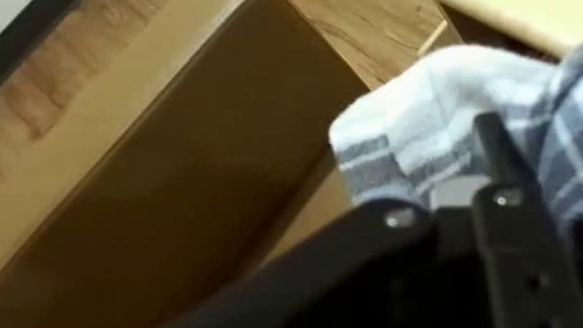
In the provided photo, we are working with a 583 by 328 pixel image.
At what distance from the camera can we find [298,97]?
0.971 m

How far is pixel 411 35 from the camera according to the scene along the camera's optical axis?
5.877 ft

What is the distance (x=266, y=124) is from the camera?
96.3cm

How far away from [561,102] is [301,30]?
0.804 metres

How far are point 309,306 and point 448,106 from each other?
5.9cm

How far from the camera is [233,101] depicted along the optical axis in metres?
0.922

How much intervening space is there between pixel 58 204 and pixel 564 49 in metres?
0.603

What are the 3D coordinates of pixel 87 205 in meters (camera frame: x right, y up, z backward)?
(-0.219, -0.043, -0.892)

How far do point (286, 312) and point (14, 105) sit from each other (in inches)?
104.00

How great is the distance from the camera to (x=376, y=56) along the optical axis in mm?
1816

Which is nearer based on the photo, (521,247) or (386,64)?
(521,247)

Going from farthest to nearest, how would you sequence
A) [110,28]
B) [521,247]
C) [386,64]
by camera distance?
[110,28] > [386,64] > [521,247]

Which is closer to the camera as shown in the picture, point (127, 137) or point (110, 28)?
point (127, 137)

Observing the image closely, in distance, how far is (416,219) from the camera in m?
0.123

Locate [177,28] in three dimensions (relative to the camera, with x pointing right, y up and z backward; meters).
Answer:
(-0.131, 0.159, -0.913)

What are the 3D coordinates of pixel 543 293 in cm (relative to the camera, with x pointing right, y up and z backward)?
(3.1, -1.6, -9.4)

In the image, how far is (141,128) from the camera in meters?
0.877

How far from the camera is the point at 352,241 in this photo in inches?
4.58

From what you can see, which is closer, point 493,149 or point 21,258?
point 493,149

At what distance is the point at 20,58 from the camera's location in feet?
8.568

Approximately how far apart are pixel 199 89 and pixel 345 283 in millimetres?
795

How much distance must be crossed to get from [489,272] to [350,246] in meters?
0.023

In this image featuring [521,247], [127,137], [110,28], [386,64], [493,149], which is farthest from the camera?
[110,28]
